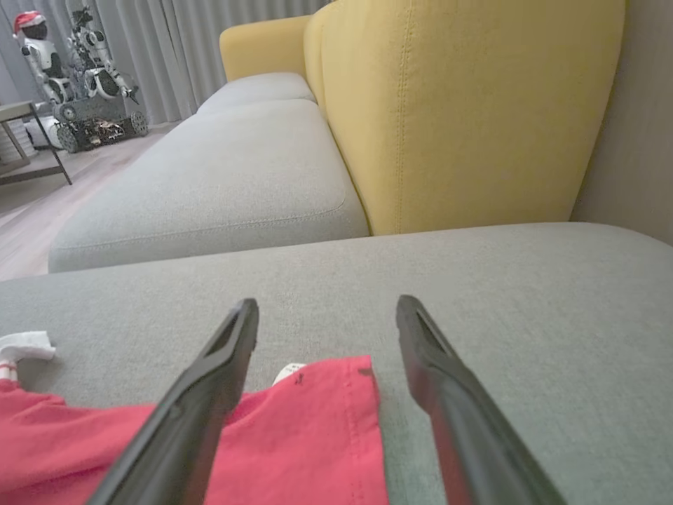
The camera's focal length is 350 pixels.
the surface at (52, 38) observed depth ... 3.022 m
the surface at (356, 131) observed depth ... 0.667 m
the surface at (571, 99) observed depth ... 0.456 m
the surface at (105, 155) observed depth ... 2.559 m
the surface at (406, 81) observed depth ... 0.445 m
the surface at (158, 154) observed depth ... 0.872 m
